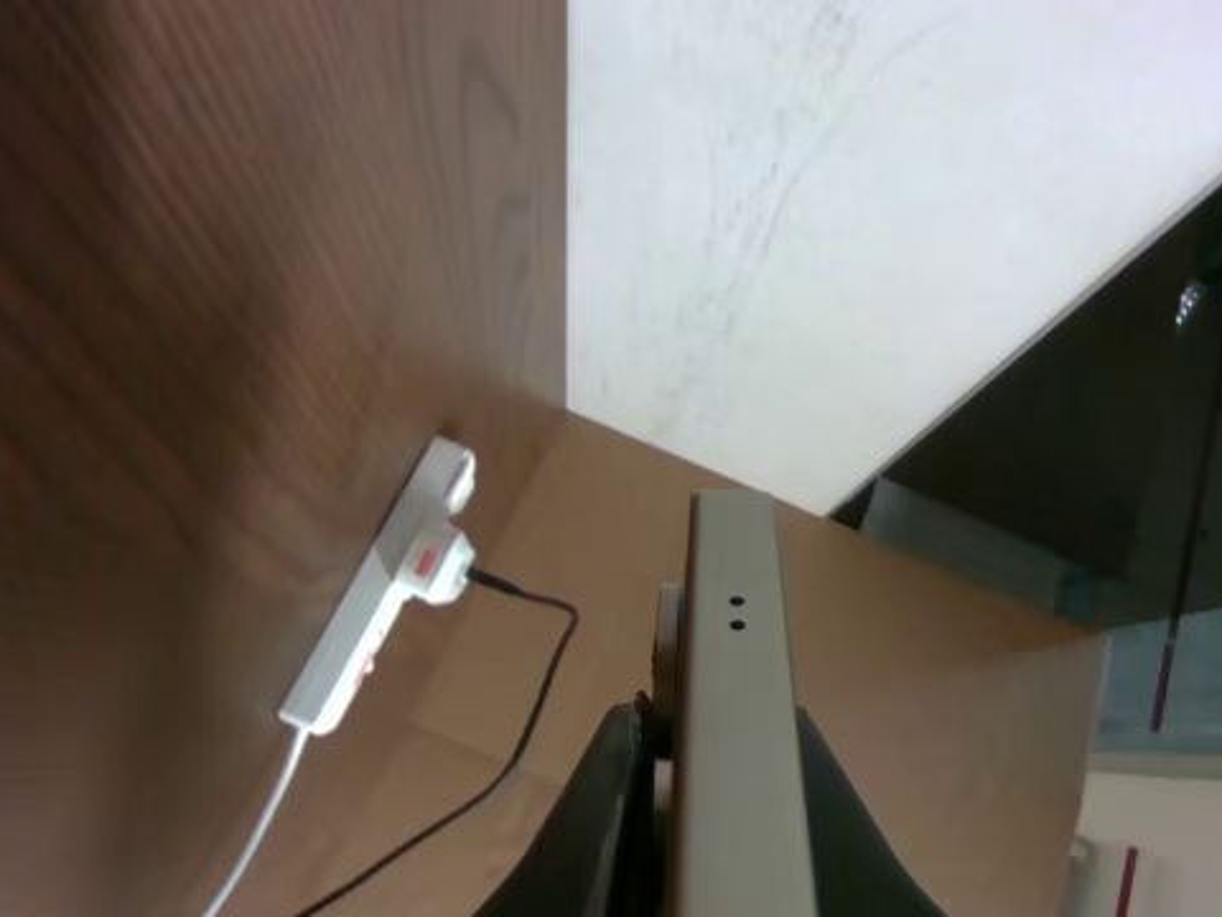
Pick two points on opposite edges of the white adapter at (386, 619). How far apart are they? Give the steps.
Physical size ≈ 20.6 cm
Opposite edges: (324, 732), (475, 461)
Size in pixels = √((475 - 324)² + (732 - 461)²) = 310 px
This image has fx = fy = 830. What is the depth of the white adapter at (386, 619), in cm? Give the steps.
Distance = focal length × physical size / size in pixels = 830 × 20.6 / 310 = 55.2 cm
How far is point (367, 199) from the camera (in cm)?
35.4
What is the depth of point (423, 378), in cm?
51.9
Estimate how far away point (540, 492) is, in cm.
100.3
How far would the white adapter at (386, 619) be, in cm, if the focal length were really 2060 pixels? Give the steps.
Distance = focal length × physical size / size in pixels = 2060 × 20.6 / 310 = 136.9 cm
